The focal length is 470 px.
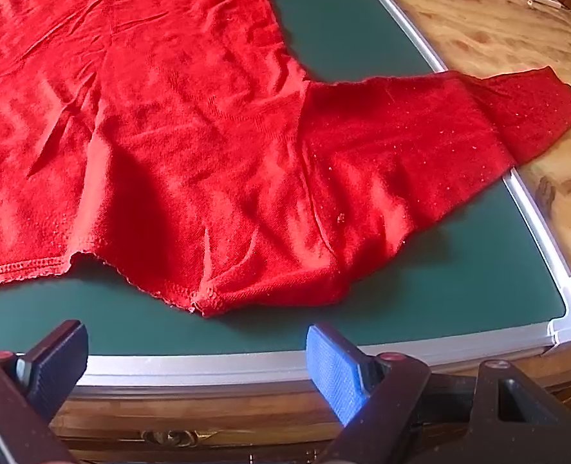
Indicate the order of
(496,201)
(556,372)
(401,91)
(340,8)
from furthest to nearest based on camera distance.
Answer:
(340,8), (401,91), (496,201), (556,372)

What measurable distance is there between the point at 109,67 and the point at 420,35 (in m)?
0.35

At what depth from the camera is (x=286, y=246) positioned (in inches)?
10.83

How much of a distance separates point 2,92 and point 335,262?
280 mm

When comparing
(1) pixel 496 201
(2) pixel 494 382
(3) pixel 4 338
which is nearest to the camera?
(2) pixel 494 382

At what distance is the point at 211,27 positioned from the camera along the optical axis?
0.42 m

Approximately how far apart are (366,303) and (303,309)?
0.04 metres

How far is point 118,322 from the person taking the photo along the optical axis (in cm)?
22.8

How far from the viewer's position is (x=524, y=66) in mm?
569

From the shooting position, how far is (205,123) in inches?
12.95

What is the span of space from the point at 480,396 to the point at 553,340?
0.25m

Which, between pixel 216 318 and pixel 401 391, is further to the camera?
pixel 216 318

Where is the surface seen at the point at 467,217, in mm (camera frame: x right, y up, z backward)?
(134, 10, -332)

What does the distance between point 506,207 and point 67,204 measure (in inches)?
12.50

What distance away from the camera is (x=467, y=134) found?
394mm

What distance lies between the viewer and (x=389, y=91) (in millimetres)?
405

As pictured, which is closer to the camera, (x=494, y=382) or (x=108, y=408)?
(x=494, y=382)

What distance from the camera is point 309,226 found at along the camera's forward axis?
0.936 ft

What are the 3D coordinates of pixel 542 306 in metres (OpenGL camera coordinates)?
(0.181, -0.051, -0.296)

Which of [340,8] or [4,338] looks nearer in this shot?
[4,338]

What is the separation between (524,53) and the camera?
1.970 feet

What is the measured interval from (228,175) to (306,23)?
25.3 cm

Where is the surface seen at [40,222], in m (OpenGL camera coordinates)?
(-0.141, 0.005, -0.252)
